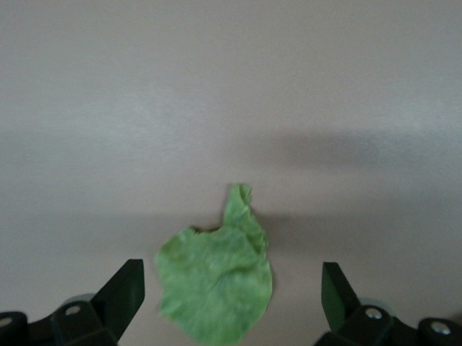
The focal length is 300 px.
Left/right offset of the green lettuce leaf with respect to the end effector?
0.022 m left

